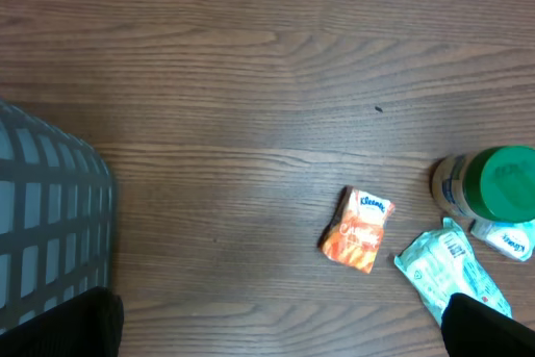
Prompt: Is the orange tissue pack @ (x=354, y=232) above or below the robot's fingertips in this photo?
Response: Above

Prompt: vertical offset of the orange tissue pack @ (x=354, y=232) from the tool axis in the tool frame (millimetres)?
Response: Down: 110 mm

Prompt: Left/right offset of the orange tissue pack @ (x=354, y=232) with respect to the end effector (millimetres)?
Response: Right: 72 mm

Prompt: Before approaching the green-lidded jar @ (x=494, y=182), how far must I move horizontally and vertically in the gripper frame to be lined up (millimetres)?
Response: Right: 178 mm, down: 46 mm

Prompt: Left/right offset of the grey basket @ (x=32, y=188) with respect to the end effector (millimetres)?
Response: Left: 142 mm

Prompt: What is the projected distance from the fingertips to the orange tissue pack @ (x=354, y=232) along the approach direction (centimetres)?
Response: ~20.4 cm

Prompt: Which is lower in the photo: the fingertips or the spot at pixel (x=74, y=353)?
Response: The spot at pixel (x=74, y=353)

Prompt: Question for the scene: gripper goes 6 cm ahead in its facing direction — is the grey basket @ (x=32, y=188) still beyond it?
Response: Yes

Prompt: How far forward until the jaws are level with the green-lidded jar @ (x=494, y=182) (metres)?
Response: ~0.181 m

